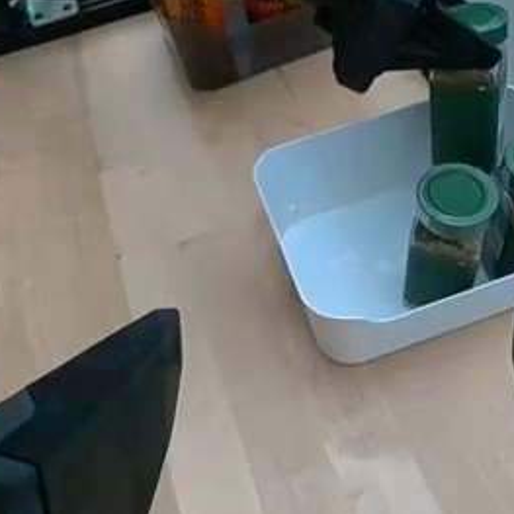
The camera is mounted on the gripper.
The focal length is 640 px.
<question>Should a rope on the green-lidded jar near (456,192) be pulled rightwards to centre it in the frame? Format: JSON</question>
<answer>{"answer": "no"}</answer>
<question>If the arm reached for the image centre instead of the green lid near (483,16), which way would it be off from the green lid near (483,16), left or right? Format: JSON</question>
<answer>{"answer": "left"}</answer>
